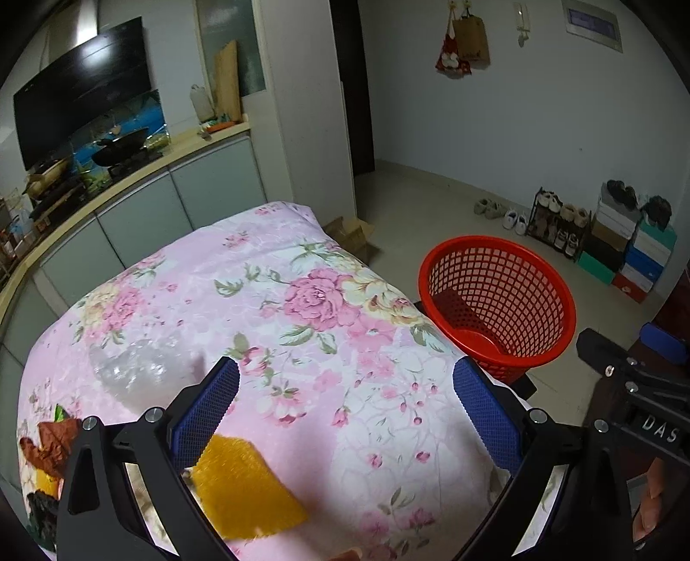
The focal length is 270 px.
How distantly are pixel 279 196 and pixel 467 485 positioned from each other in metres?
1.158

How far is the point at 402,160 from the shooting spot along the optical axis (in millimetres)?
2156

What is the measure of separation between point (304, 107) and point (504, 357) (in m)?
0.992

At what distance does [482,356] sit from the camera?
8.33 inches

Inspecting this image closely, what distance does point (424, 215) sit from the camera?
1.669m

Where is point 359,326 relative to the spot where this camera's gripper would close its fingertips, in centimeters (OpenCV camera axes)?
(1.4, -0.1, 10.1)

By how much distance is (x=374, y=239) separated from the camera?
151.2 cm

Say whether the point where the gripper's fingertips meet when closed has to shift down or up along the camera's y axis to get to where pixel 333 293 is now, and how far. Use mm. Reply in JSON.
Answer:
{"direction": "up", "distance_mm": 29}

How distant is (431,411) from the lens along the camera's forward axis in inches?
6.66

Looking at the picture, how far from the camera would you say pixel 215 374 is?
90 millimetres

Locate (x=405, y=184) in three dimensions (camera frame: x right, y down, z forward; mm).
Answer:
(508, -839, 2041)

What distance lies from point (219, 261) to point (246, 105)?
0.930m

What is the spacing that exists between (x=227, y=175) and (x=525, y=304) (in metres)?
1.150

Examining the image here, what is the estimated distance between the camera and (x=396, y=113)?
6.098 feet

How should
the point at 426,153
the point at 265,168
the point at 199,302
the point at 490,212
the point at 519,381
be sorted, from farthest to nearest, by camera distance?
the point at 426,153 → the point at 490,212 → the point at 265,168 → the point at 519,381 → the point at 199,302

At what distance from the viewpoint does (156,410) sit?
0.063m

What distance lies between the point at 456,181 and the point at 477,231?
2.043 feet

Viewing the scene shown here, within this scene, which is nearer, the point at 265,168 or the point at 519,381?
the point at 519,381

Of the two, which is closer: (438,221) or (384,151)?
(438,221)

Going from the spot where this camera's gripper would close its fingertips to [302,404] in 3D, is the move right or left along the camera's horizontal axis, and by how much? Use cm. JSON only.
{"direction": "left", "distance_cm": 3.1}

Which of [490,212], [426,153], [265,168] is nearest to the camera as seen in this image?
[265,168]

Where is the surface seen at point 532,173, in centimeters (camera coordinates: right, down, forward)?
(126.6, -75.8, 133.1)

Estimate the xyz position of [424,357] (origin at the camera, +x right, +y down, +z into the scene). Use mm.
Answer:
(63, 55, 197)

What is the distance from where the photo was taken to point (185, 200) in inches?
36.64

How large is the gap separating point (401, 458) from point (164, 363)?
7.31 inches

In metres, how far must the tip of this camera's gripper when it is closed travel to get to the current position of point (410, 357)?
0.090

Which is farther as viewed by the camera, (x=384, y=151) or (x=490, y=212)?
(x=384, y=151)
